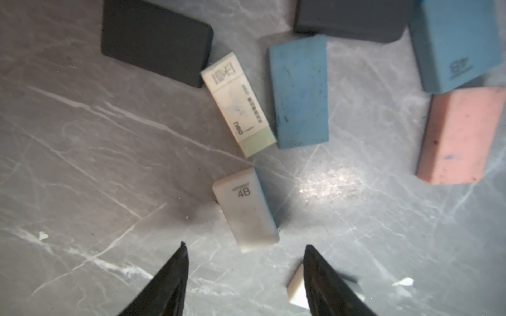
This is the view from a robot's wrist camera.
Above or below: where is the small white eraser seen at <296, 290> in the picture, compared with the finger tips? below
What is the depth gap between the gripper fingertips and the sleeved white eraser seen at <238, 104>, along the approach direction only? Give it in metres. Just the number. 0.019
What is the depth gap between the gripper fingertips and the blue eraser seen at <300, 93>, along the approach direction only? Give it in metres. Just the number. 0.021
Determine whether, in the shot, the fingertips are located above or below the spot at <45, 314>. above
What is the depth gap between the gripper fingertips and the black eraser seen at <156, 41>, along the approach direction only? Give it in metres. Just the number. 0.027
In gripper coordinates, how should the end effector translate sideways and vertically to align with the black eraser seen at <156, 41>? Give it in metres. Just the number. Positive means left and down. [0.039, -0.095]
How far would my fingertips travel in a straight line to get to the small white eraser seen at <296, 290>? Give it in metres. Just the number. 0.048
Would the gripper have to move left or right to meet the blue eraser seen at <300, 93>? right
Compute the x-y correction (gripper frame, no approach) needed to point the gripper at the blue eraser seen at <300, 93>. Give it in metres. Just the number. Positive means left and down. [-0.024, -0.075]
